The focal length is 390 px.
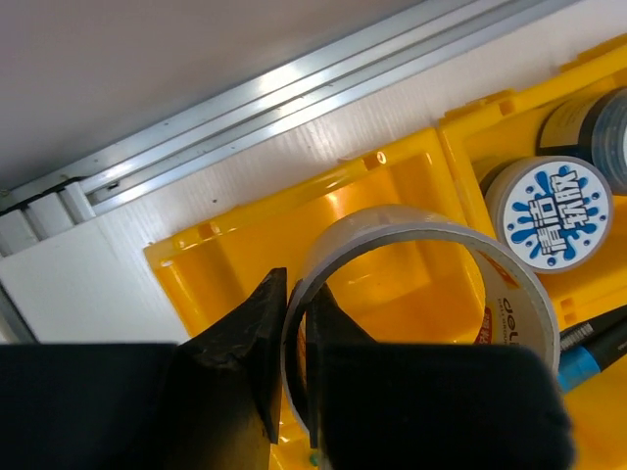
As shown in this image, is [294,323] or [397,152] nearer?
[294,323]

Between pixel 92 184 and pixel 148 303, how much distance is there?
9.2 cm

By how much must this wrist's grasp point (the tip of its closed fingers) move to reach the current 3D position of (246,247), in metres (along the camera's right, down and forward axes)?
(-0.041, -0.011, 0.120)

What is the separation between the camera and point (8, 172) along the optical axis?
0.24 m

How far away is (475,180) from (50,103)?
211 millimetres

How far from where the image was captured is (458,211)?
0.20 meters

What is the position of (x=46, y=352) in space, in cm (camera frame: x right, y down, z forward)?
(-2.4, 1.0, 3.4)

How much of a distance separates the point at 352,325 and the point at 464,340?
0.465 feet

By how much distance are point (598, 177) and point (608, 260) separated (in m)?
0.05

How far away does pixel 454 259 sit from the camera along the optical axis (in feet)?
0.69

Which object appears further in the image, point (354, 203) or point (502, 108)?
point (354, 203)

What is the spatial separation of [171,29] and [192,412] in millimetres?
170

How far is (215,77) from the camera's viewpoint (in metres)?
0.24

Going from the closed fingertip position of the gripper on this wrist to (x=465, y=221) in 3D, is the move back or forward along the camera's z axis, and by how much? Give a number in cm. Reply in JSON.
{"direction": "forward", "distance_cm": 4.7}

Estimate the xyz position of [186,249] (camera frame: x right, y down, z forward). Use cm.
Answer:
(-6.4, 0.5, 19.4)

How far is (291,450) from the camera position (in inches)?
10.63

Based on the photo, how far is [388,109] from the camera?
261 mm

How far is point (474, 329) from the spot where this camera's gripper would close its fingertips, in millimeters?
115

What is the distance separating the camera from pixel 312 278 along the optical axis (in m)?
0.11

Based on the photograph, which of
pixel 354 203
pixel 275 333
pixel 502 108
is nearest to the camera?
pixel 275 333

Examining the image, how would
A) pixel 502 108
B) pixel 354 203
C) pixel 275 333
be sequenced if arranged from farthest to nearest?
pixel 354 203, pixel 502 108, pixel 275 333

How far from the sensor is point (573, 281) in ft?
0.69

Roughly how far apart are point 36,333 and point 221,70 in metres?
0.23

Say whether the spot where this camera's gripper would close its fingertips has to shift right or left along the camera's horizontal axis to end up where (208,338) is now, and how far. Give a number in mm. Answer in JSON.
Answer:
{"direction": "left", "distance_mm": 17}

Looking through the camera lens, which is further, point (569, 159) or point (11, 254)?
point (11, 254)

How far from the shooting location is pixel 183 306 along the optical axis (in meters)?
0.23

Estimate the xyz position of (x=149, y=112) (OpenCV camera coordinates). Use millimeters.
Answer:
(-106, -82, 248)
